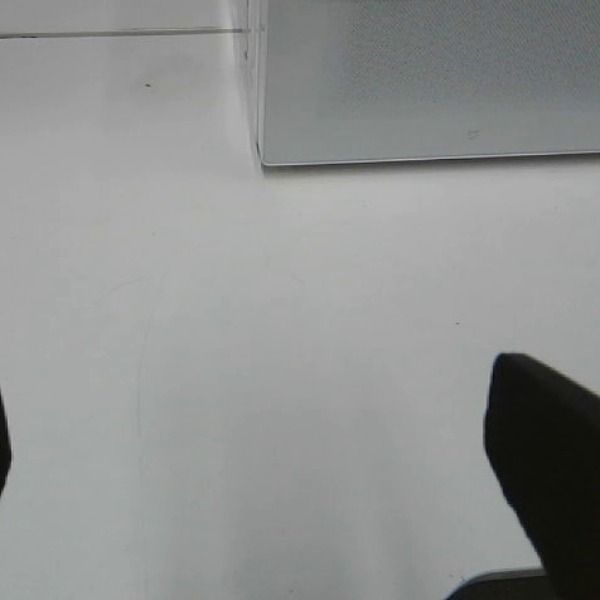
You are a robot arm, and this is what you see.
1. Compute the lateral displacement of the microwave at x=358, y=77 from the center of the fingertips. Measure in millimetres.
right by 90
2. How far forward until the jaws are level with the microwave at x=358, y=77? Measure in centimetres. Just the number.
39.6
